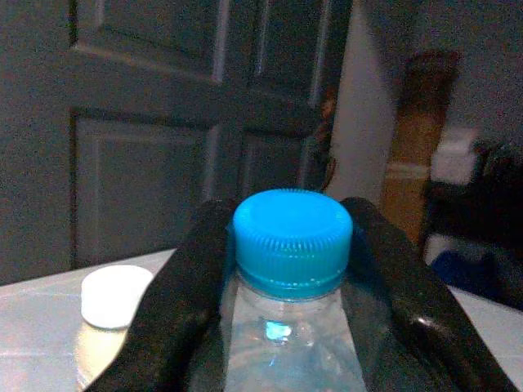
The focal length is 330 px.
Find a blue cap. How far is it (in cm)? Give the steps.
Position in the image: (292, 233)
Opposite edges: (235, 244), (349, 244)
Span in pixels = 349 - 235 = 114 px
Physical span: about 2.6 cm
Distance = focal length * physical span / span in pixels = 330 * 2.6 / 114 = 7.5 cm
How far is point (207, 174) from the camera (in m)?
0.620
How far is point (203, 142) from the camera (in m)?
0.597
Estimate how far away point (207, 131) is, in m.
0.597
